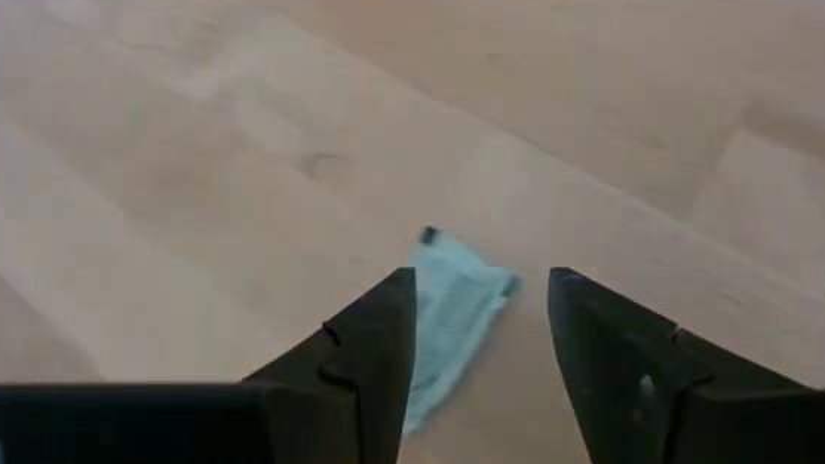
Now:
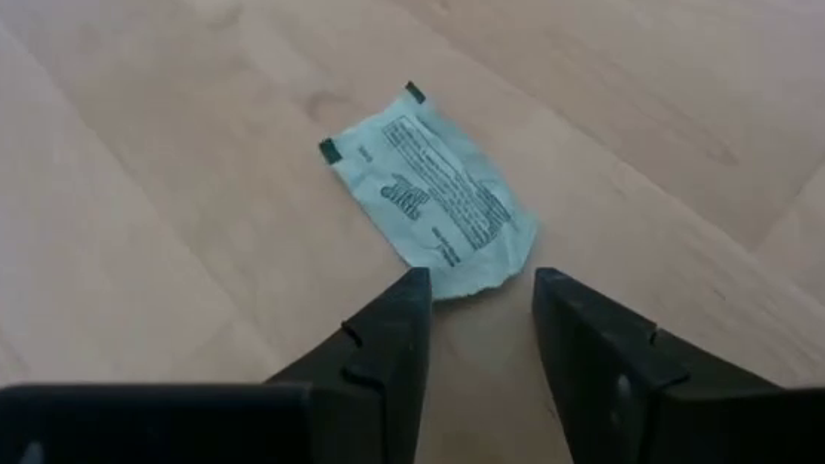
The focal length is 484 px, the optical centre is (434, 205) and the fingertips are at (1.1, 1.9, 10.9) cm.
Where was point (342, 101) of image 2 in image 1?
[332, 157]
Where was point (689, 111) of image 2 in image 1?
[615, 106]
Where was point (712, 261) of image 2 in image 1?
[650, 235]
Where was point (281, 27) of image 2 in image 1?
[265, 99]
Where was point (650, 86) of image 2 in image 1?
[580, 89]
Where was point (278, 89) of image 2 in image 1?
[276, 157]
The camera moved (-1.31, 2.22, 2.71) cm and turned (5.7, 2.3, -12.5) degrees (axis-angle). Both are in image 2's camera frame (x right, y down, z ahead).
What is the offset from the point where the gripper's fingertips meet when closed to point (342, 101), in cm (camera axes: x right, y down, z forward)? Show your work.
In image 1: (332, 157)
Lens distortion: small
Without the rotation = (332, 157) rotated by (-5.7, -2.3, 12.5) degrees = (320, 182)
Shift in y = 182 - 101 = 81 px
Pixels from centre = 182 - 205 = -23 px
Depth = (focal length × move down - pixels from centre × move ahead) / shift = (484 × 2.22 - (-23) × 2.71) / 81 = (1074.48 - (-62.33)) / 81 = 1136.81 / 81 = 14.0 cm
Right of the camera = (x - centre x) × depth / focal length = (342 - 434) × 14.0 / 484 = -2.7 cm
Down from the camera = (y - centre y) × depth / focal length = (101 - 205) × 14.0 / 484 = -3.0 cm
Offset = (right, down, depth) - fingertips = (-2.7, -3.0, 14.0) - (1.1, 1.9, 10.9) = (-3.8, -4.9, 3.1) cm
Between the fingers? no
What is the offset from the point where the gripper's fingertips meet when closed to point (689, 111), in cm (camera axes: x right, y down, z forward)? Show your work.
In image 1: (615, 106)
Lens distortion: small
Without the rotation = (615, 106) rotated by (-5.7, -2.3, 12.5) degrees = (603, 194)
Shift in x = 603 - 689 = -86 px
Pixels from centre = 603 - 434 = 169 px
Depth = (focal length × move right - pixels from centre × move ahead) / shift = (484 × (-1.31) - 169 × 2.71) / (-86) = (-634.04 - 457.99) / (-86) = -1092.03 / (-86) = 12.7 cm
Right of the camera = (x - centre x) × depth / focal length = (689 - 434) × 12.7 / 484 = 6.7 cm
Down from the camera = (y - centre y) × depth / focal length = (111 - 205) × 12.7 / 484 = -2.5 cm
Offset = (right, down, depth) - fingertips = (6.7, -2.5, 12.7) - (1.1, 1.9, 10.9) = (5.6, -4.4, 1.8) cm
Between the fingers? no
